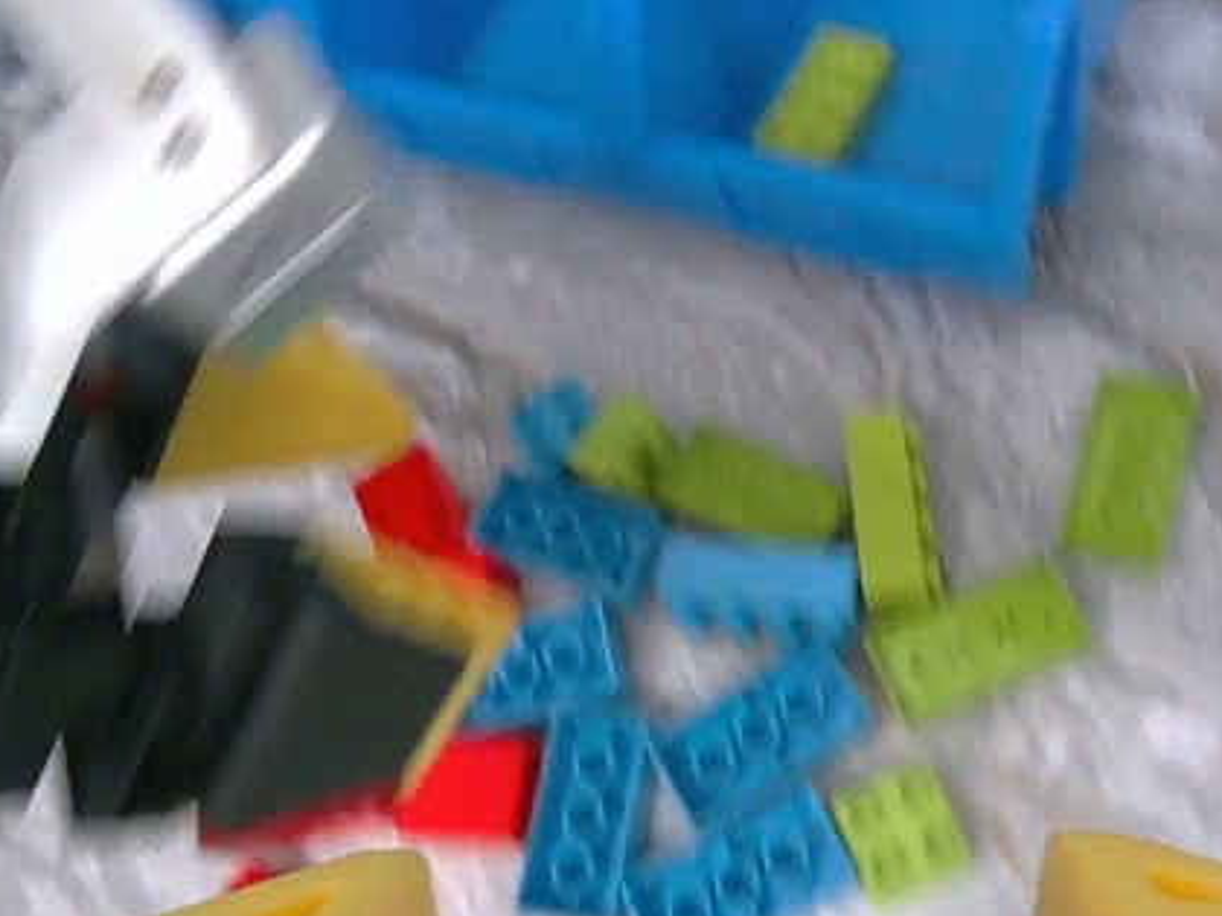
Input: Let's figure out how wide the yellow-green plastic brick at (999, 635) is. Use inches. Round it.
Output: roughly 1 inch
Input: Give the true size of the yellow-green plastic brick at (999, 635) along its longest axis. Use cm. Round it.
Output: roughly 6 centimeters
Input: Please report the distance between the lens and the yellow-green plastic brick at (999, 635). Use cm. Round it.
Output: roughly 35 centimeters
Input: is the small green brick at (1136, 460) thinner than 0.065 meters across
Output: yep
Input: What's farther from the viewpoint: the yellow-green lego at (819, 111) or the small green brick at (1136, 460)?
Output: the yellow-green lego
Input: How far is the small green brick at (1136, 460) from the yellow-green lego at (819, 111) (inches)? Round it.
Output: roughly 7 inches
